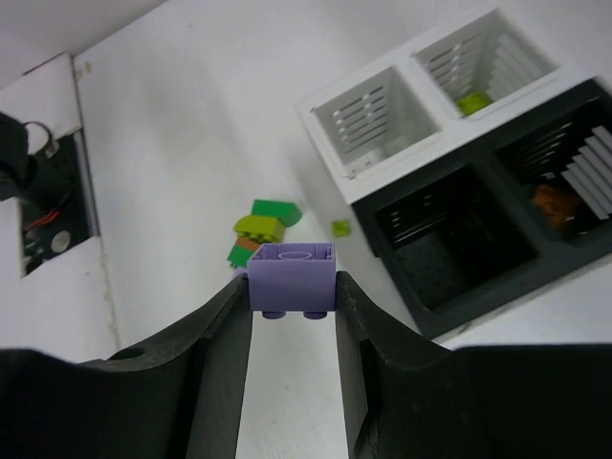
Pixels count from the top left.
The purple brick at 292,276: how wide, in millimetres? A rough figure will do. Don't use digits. thirty-one millimetres
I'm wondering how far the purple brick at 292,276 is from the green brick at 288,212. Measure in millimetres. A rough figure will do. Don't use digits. two hundred sixty-eight millimetres
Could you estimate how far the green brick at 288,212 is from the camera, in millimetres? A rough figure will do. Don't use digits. four hundred millimetres
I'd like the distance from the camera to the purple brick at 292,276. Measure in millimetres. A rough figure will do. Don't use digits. one hundred thirty-five millimetres
